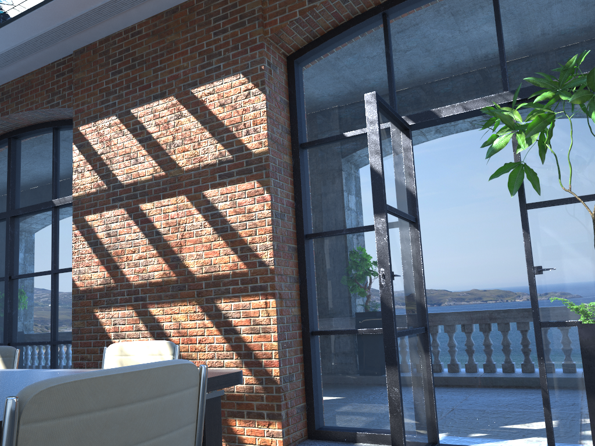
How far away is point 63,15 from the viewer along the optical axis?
4960 mm

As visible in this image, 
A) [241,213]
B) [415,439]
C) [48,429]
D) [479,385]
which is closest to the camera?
[48,429]

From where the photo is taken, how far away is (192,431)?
1349 millimetres

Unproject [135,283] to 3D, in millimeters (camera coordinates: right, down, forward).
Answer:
(-1521, 376, 4822)

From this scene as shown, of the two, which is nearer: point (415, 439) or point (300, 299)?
point (415, 439)

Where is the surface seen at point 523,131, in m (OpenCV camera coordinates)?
(1.48, -0.73, 3.36)

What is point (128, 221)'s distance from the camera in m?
4.94

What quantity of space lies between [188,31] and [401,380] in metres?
3.63

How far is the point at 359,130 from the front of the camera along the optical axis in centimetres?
432

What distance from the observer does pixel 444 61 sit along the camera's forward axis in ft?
13.3

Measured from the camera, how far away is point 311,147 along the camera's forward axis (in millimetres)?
4583

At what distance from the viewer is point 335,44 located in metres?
4.56

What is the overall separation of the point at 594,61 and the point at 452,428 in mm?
3015

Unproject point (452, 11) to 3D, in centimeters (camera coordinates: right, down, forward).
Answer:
(122, -184, 407)

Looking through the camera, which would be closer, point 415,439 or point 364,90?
point 415,439

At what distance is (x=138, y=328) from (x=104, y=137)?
1.98 metres

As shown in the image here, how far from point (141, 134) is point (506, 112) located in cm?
327

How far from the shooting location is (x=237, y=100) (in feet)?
14.5

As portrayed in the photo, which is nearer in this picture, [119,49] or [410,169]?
[410,169]

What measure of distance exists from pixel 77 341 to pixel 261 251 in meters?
2.32

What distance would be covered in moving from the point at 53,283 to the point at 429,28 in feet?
16.2

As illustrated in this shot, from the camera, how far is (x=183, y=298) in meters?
4.52

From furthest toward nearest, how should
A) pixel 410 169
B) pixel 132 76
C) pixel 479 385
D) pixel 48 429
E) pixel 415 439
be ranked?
pixel 479 385 > pixel 132 76 > pixel 410 169 > pixel 415 439 > pixel 48 429
